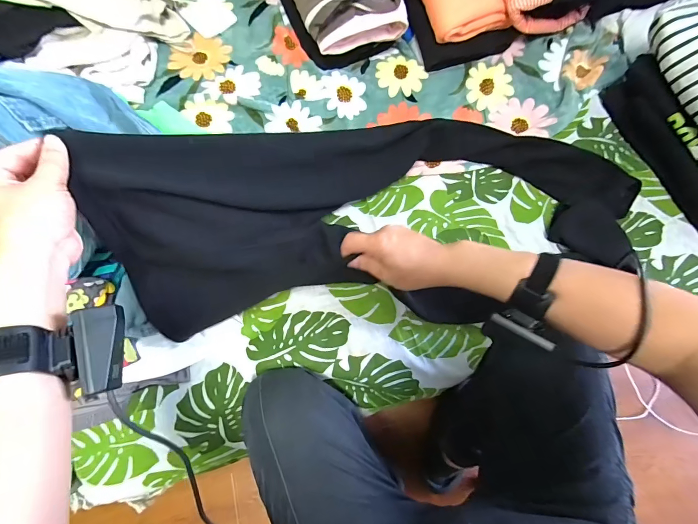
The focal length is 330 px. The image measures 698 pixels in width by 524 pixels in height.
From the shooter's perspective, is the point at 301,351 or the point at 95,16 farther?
the point at 95,16

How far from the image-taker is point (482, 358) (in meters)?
0.56

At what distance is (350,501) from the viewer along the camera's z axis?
0.41 metres

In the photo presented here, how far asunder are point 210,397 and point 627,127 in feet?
2.66

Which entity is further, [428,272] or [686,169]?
[686,169]

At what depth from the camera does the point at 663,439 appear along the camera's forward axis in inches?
29.57

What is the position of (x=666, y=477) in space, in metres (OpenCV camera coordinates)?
(0.697, 0.472, 0.734)

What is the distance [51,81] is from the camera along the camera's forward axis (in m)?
0.42

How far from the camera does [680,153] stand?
505 millimetres

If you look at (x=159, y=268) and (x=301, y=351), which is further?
(x=301, y=351)

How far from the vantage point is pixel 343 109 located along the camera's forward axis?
0.66 meters

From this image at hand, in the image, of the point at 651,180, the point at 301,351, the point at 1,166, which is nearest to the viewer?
the point at 1,166

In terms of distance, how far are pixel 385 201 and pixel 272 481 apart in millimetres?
456

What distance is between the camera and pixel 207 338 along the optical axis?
0.52m

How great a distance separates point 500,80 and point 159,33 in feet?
2.17

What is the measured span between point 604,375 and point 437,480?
1.704 feet

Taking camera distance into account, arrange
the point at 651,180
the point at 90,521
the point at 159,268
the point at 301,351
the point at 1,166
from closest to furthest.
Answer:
the point at 1,166 < the point at 159,268 < the point at 301,351 < the point at 651,180 < the point at 90,521

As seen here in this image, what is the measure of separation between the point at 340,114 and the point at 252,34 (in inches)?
10.07

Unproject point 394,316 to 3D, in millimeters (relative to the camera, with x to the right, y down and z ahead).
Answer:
(71, 86, 526)

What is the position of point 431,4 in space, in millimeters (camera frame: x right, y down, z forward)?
(147, -458, 596)

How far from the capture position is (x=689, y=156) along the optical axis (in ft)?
1.62

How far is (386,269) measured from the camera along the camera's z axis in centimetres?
41.3

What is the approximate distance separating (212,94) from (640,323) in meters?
0.70
